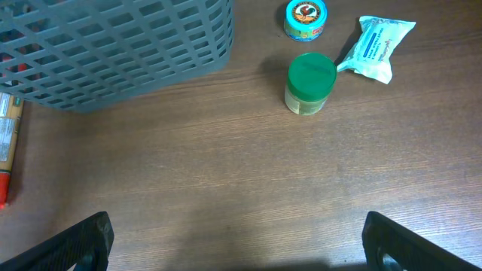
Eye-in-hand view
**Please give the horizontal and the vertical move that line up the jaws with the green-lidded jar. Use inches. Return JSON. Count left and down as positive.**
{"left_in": -3.9, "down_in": -0.4}

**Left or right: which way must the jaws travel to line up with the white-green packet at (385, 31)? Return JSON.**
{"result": "right"}

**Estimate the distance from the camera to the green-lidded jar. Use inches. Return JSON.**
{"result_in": 13.3}

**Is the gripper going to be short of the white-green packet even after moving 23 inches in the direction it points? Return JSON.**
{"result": false}

